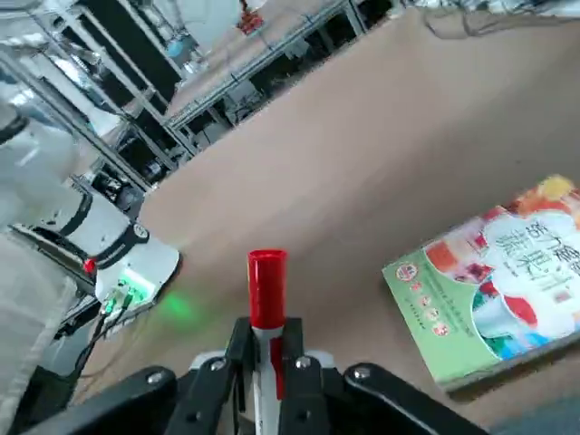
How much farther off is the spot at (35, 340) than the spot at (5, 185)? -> approx. 67.3 cm
